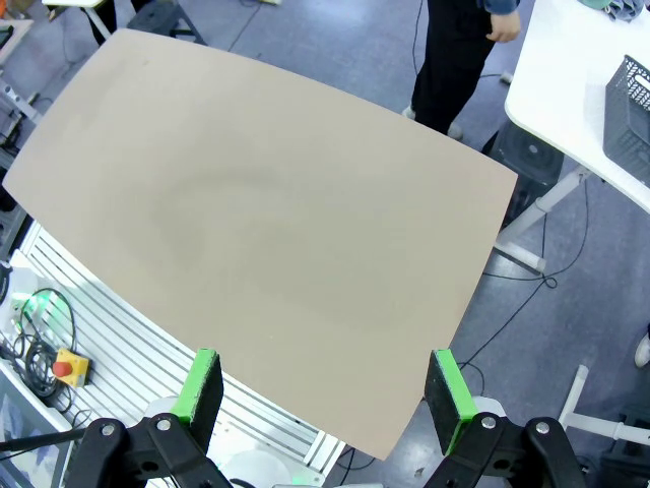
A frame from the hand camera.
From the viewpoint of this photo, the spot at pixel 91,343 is 30in away.
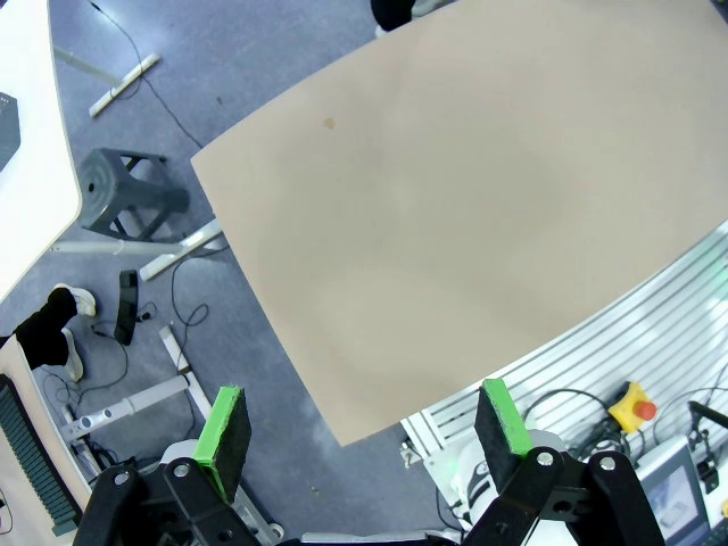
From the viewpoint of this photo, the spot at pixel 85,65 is 56in away.
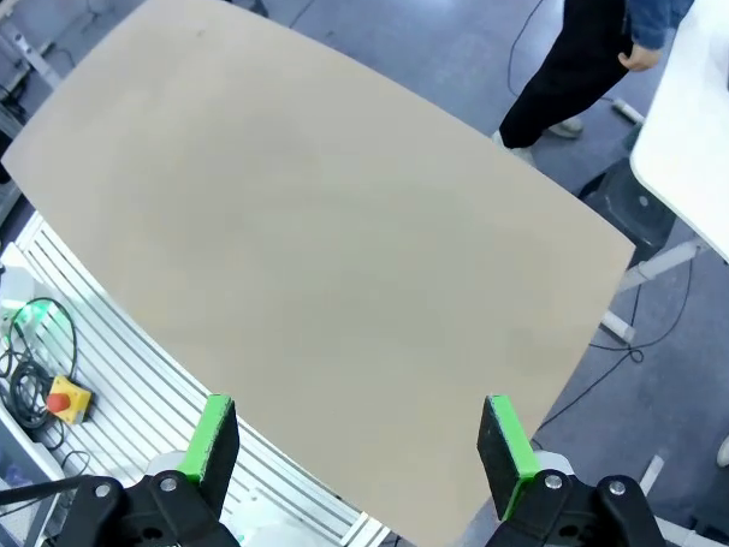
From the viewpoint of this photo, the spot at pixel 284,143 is 28in away.
